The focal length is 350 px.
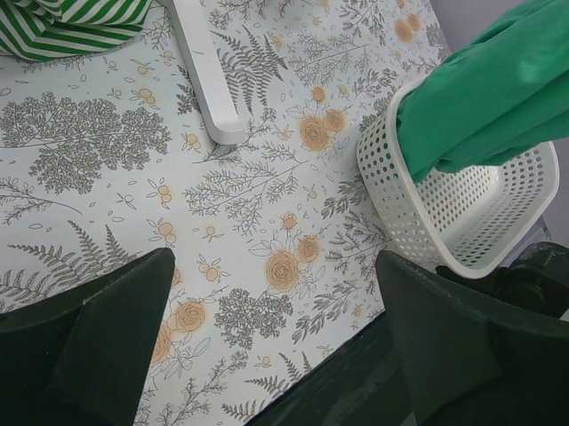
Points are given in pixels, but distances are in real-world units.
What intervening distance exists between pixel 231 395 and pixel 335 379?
4.79 inches

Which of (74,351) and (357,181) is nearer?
(74,351)

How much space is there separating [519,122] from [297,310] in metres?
0.269

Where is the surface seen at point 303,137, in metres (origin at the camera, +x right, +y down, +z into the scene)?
(0.031, -0.094, 0.416)

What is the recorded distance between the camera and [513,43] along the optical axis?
0.259m

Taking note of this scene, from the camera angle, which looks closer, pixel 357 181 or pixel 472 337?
pixel 472 337

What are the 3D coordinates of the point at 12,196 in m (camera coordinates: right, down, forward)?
(-0.205, -0.015, 0.267)

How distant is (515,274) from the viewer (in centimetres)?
41.1

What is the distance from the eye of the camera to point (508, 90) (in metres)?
0.272

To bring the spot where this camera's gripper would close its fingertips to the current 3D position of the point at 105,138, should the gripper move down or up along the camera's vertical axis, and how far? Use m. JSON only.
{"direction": "up", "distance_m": 0.087}

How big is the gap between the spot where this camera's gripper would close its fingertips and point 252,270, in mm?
209

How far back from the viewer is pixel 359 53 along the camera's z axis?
1.614 feet

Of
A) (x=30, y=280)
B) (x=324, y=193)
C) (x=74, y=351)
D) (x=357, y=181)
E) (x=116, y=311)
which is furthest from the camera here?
(x=357, y=181)

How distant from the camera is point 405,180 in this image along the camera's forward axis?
360 mm

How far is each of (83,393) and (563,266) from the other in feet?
1.609

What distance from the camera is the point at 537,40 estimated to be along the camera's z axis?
0.816 feet

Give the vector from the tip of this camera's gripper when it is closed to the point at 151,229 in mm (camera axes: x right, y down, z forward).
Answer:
(-112, -6, 164)

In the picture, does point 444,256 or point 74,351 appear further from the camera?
point 444,256

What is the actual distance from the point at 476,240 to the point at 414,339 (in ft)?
1.423

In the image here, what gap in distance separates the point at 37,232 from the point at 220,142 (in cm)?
17.3

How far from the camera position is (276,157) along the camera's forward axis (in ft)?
1.284

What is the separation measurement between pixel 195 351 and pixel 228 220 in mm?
127

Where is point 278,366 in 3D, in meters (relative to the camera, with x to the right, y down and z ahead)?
(0.001, 0.152, 0.349)

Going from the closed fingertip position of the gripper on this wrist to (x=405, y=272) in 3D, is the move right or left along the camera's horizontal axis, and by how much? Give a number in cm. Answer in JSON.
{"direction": "right", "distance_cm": 4.5}

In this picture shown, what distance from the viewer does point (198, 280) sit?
32.6cm

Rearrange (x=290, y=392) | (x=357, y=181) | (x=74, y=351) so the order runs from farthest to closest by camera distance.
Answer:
(x=357, y=181)
(x=290, y=392)
(x=74, y=351)

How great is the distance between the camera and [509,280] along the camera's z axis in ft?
1.367
